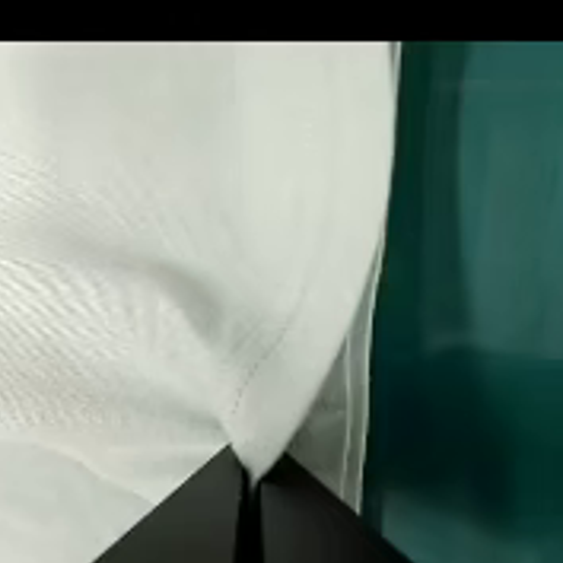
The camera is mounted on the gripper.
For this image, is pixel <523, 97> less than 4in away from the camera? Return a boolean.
False
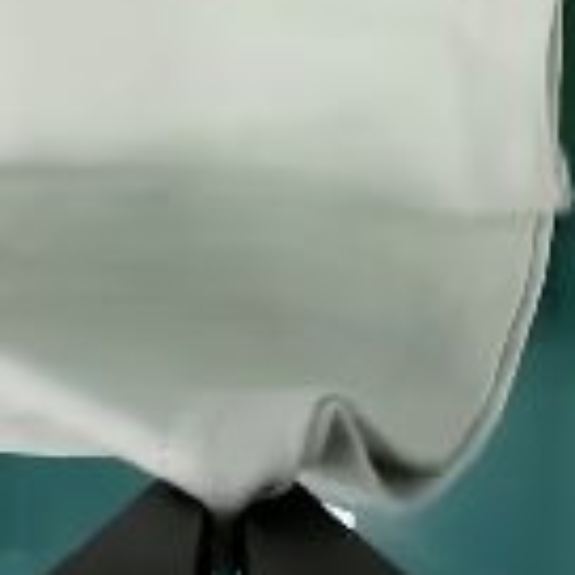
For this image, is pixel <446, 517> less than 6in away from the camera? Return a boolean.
False
